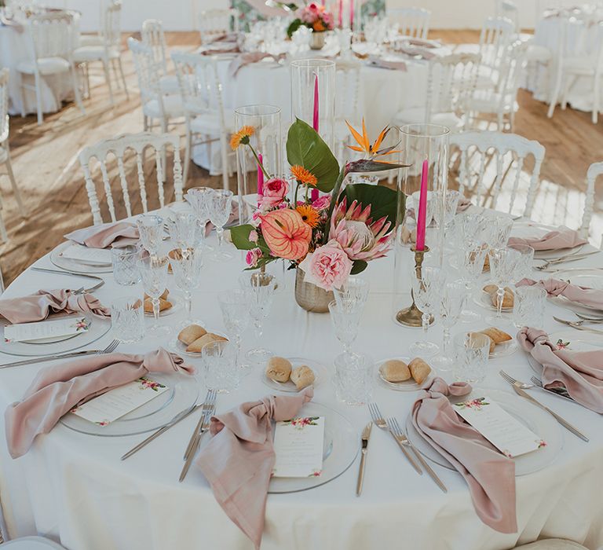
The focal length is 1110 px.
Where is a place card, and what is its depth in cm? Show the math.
Pixel: (119, 401)
Endpoints: (77, 416), (166, 386)
Apparent size = sqrt((166 - 77)**2 + (416 - 386)**2) = 94 px
Real size ~ 20.2 cm
Depth = focal length * real size / apparent size = 1110 * 20.2 / 94 = 238.5 cm
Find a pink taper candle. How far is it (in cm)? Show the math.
Pixel: (422, 208)
Endpoints: (419, 250), (425, 159)
Apparent size = sqrt((425 - 419)**2 + (250 - 159)**2) = 91 px
Real size ~ 21.3 cm
Depth = focal length * real size / apparent size = 1110 * 21.3 / 91 = 259.8 cm
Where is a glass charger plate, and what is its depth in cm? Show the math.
Pixel: (522, 416)
Endpoints: (407, 432), (560, 432)
Apparent size = 560 - 407 = 153 px
Real size ~ 31.2 cm
Depth = focal length * real size / apparent size = 1110 * 31.2 / 153 = 226.4 cm
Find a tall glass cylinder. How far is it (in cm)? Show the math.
Pixel: (261, 146)
Endpoints: (246, 221), (264, 105)
Apparent size = sqrt((264 - 246)**2 + (221 - 105)**2) = 117 px
Real size ~ 29.8 cm
Depth = focal length * real size / apparent size = 1110 * 29.8 / 117 = 282.7 cm
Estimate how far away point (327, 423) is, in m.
2.295
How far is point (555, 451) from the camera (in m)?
2.209
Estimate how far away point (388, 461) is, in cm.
219.2
